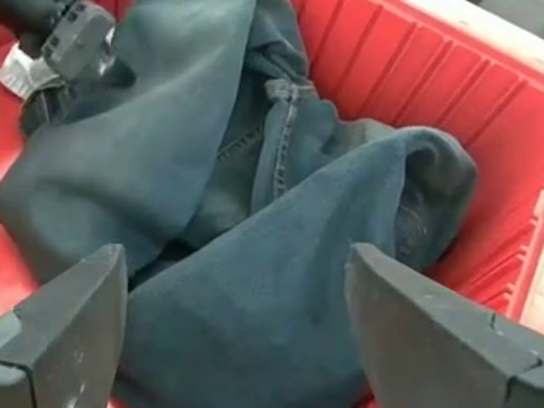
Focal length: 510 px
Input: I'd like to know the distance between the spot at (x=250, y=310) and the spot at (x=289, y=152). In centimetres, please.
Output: 15.5 centimetres
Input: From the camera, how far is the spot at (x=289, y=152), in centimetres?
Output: 43.4 centimetres
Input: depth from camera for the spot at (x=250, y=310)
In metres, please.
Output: 0.332 metres
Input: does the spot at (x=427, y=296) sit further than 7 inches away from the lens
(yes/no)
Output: no
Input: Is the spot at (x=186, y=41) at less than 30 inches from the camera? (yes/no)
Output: yes
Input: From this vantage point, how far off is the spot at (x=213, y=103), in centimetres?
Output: 40.3 centimetres
